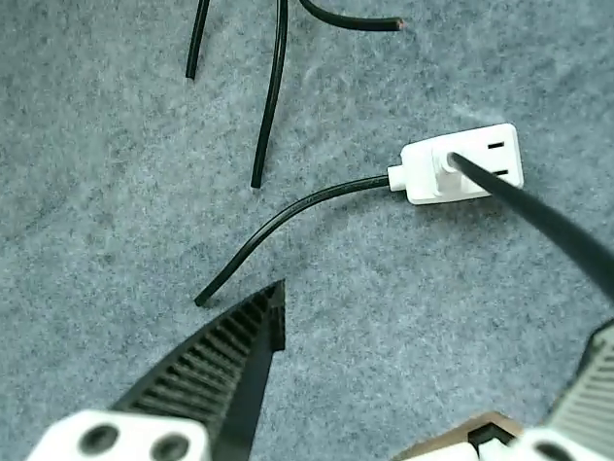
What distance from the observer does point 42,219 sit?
0.247m

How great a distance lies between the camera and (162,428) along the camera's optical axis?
74 millimetres

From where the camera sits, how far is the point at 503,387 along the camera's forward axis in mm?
213

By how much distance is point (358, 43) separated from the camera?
0.208 meters

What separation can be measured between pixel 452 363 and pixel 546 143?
111mm

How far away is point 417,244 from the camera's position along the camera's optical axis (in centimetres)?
21.3

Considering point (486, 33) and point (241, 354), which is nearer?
point (241, 354)

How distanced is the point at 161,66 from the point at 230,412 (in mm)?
195

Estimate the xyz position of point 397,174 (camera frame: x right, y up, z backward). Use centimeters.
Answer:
(4.0, 2.5, -19.7)

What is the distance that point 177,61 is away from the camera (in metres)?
0.225

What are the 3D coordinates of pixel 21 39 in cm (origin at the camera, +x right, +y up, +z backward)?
(-16.0, 10.7, -24.4)

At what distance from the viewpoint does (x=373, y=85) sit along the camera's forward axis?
20.9 centimetres

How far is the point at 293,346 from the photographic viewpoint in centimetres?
22.6

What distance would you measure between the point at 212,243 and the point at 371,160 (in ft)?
0.301

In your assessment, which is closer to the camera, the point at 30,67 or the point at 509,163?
the point at 509,163

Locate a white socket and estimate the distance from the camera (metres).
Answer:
[476,149], 0.181 metres

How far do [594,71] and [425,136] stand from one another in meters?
0.077

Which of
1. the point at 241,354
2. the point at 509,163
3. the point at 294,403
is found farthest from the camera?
the point at 294,403
